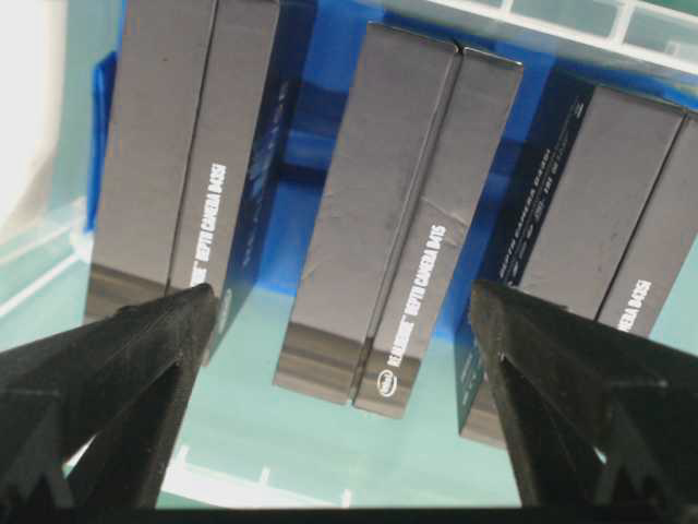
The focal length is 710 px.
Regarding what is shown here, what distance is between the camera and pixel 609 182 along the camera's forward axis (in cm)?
24.5

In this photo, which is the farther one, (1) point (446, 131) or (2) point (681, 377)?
(1) point (446, 131)

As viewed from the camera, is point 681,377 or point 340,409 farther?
point 340,409

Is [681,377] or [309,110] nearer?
[681,377]

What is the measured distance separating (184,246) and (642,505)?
0.21 meters

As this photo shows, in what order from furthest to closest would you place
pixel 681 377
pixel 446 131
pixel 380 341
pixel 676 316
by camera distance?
1. pixel 676 316
2. pixel 380 341
3. pixel 446 131
4. pixel 681 377

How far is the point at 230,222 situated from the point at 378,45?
8.3 cm

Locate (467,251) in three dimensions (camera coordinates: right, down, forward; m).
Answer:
(0.061, -0.010, 0.355)

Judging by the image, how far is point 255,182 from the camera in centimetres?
28.4

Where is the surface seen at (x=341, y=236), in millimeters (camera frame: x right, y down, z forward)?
(-1, -13, 260)

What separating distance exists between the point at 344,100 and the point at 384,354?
0.410 ft

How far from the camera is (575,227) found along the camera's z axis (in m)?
0.25

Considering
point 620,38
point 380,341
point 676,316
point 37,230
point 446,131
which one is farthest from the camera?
point 676,316

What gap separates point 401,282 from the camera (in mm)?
264

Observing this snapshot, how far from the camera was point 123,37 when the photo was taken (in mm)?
243

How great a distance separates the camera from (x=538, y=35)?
8.33 inches

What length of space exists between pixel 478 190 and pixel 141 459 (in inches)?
6.35

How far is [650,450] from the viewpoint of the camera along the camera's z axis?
80 mm

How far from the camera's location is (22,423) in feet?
0.29

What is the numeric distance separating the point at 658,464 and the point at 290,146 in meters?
0.28

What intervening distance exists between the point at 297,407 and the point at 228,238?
0.293 feet

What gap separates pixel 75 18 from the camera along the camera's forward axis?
0.28m

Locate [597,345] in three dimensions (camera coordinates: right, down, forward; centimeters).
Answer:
(3.8, 1.1, 10.7)
